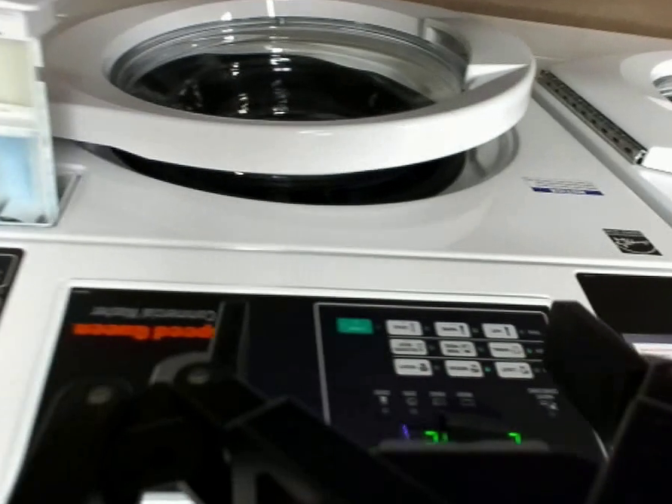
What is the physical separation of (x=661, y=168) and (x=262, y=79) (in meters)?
0.51

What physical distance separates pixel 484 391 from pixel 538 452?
0.27m

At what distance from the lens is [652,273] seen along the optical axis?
48.0cm

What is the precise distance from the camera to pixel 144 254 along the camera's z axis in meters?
0.40

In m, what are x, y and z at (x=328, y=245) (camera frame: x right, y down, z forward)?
(-0.007, -0.005, 0.443)

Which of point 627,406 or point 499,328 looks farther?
point 499,328

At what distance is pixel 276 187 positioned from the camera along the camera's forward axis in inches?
19.73

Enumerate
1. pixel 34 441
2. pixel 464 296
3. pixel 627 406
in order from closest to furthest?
pixel 627 406, pixel 34 441, pixel 464 296

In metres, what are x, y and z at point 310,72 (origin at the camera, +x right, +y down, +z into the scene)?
(-0.039, -0.262, 0.813)

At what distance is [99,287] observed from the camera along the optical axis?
1.198 ft

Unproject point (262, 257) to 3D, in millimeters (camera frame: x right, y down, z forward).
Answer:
(-57, 4, 421)

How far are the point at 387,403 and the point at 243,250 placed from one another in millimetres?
166

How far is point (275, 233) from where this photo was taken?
1.467ft

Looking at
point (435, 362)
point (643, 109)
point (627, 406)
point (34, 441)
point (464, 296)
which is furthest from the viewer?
point (643, 109)

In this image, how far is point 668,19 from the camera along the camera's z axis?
48.22 inches

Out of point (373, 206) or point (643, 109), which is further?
point (643, 109)

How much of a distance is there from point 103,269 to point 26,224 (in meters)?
0.08

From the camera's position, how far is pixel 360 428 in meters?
0.32

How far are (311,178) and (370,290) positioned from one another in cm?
14.2

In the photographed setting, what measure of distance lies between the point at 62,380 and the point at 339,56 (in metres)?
0.65

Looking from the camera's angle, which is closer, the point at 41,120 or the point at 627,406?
the point at 627,406

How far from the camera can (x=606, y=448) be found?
0.33m

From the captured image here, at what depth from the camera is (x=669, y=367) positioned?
12.6 cm
